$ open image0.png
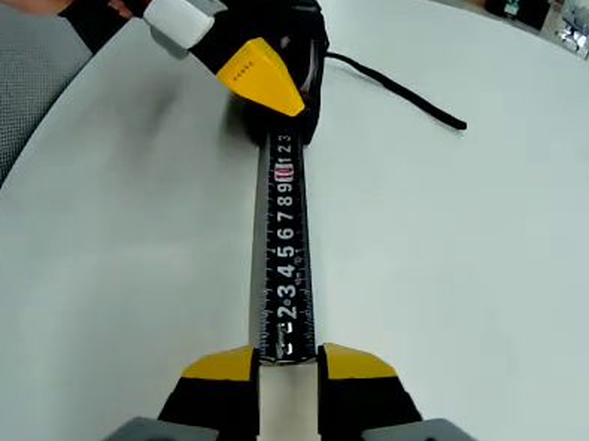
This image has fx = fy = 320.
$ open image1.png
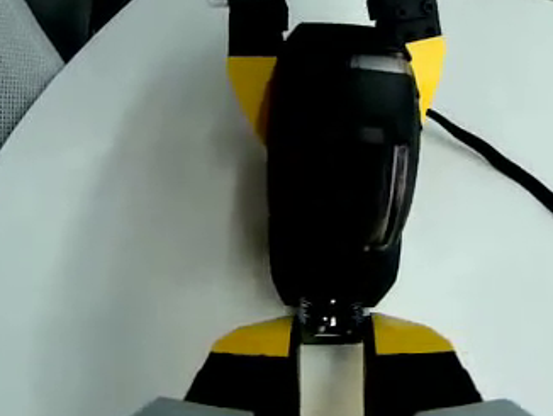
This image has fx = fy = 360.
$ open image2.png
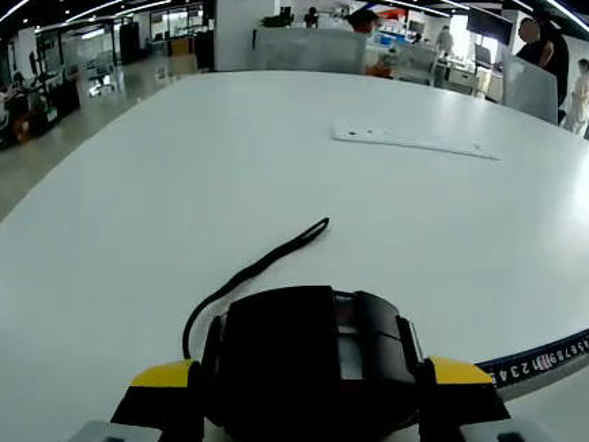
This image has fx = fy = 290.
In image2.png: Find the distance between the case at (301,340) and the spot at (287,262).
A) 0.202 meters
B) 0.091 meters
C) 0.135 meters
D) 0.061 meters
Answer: C)
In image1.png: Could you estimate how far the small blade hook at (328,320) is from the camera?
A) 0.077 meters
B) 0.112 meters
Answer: B)
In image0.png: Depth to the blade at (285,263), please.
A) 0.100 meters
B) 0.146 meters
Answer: B)
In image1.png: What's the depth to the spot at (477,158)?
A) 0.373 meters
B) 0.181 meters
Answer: B)
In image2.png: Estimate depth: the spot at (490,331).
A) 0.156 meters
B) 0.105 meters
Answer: A)
